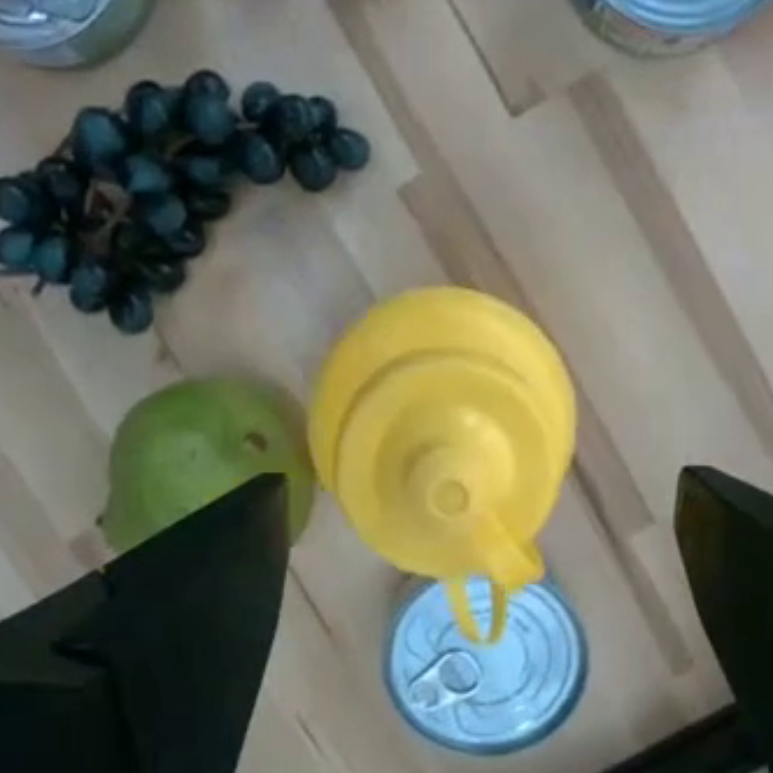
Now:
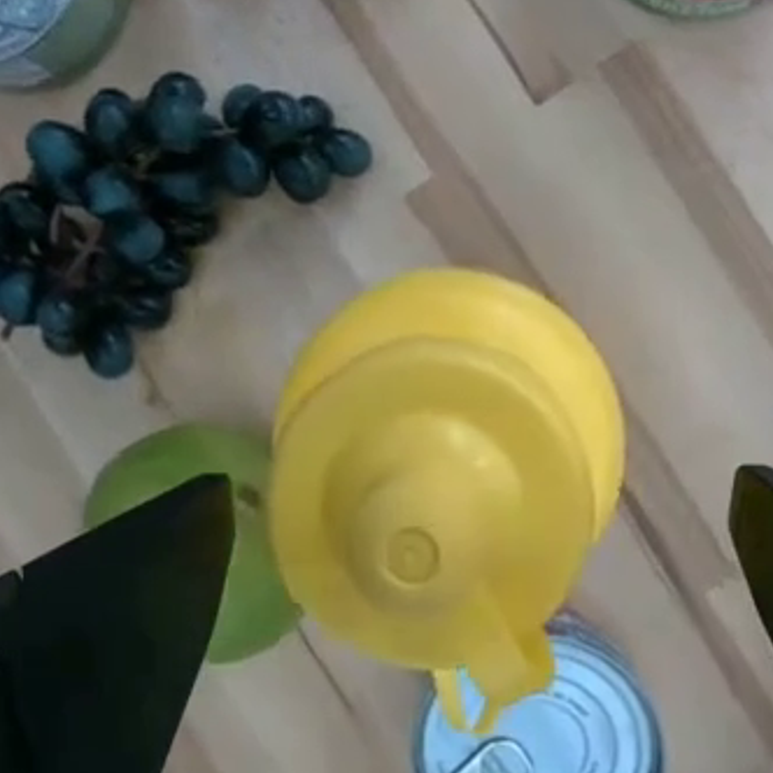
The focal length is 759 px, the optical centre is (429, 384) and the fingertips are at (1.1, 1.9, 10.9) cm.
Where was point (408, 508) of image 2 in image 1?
[446, 468]
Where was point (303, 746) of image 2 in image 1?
[284, 655]
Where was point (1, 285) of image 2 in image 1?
[38, 248]
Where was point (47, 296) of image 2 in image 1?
[82, 261]
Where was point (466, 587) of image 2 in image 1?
[483, 517]
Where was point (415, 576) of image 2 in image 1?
[453, 511]
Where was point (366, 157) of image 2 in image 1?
[365, 153]
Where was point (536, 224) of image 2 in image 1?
[507, 221]
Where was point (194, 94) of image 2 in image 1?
[221, 90]
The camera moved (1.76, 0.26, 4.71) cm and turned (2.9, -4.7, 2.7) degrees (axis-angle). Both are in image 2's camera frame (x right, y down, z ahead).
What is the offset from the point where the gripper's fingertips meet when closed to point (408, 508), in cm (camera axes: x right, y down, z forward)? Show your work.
Match in image 1: (446, 468)
Lens distortion: small
Corrected for the turn = (446, 468) rotated by (-2.9, 4.7, -2.7) degrees = (514, 505)
Parallax in x = 514 - 408 = 106 px
Pixels from centre = 514 - 429 = 85 px
Depth = (focal length * move right - pixels from centre * move ahead) / parallax = (759 * 1.76 - 85 * 4.71) / 106 = (1335.84 - 400.35) / 106 = 935.49 / 106 = 8.8 cm
Right of the camera = (x - centre x) * depth / focal length = (408 - 429) * 8.8 / 759 = -0.2 cm
Down from the camera = (y - centre y) * depth / focal length = (508 - 384) * 8.8 / 759 = 1.4 cm
From the fingertips = (right, down, depth) - fingertips = (-0.2, 1.4, 8.8) - (1.1, 1.9, 10.9) = (-1.3, -0.5, -2.1) cm
Would the fingertips close on that exact spot? maybe
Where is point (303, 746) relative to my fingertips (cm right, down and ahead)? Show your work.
Match in image 1: (284, 655)
Lens distortion: small
Corrected for the turn = (284, 655) rotated by (-2.9, 4.7, -2.7) degrees = (359, 701)
Parallax in x = 359 - 303 = 56 px
Pixels from centre = 359 - 429 = -70 px
Depth = (focal length * move right - pixels from centre * move ahead) / parallax = (759 * 1.76 - (-70) * 4.71) / 56 = (1335.84 - (-329.7)) / 56 = 1665.54 / 56 = 29.7 cm
Right of the camera = (x - centre x) * depth / focal length = (303 - 429) * 29.7 / 759 = -4.9 cm
Down from the camera = (y - centre y) * depth / focal length = (746 - 384) * 29.7 / 759 = 14.2 cm
From the fingertips = (right, down, depth) - fingertips = (-4.9, 14.2, 29.7) - (1.1, 1.9, 10.9) = (-6.0, 12.3, 18.8) cm
Would the fingertips close on that exact spot? no
